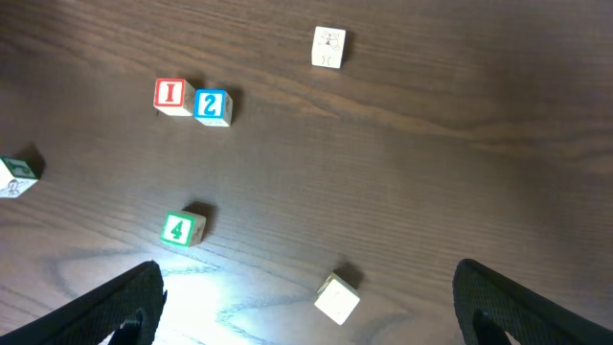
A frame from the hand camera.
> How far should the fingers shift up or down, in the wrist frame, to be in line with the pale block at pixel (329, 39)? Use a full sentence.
In end-effector coordinates, the vertical delta from the gripper's pointing axis to the pale block at pixel (329, 39) is 2.4 inches up.
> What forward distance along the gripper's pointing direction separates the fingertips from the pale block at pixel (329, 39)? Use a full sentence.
The pale block at pixel (329, 39) lies ahead of the gripper tips, along the gripper axis, by 10.3 inches.
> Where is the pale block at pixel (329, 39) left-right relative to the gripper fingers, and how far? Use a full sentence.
The lateral move that lines the hand up with the pale block at pixel (329, 39) is 0.9 inches right.
